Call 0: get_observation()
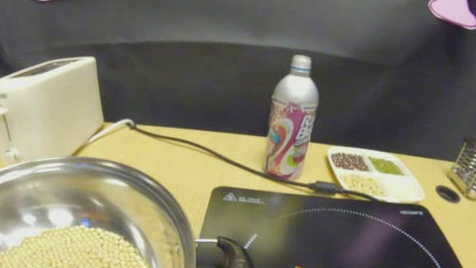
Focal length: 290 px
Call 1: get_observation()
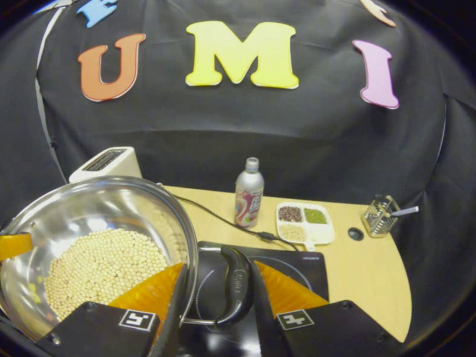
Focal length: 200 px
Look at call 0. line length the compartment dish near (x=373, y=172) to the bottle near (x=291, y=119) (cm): 18.9
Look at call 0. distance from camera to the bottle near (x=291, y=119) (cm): 37.5
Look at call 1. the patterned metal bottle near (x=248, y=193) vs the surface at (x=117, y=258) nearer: surface at (x=117, y=258)
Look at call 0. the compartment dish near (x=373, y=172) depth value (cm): 42.9
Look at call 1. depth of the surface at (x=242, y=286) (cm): 10.3
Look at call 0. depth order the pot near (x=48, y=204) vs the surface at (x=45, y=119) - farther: surface at (x=45, y=119)
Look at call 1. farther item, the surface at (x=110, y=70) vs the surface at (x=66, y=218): surface at (x=110, y=70)
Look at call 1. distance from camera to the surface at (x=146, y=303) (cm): 7.0
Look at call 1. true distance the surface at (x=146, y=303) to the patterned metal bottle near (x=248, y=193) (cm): 36.2
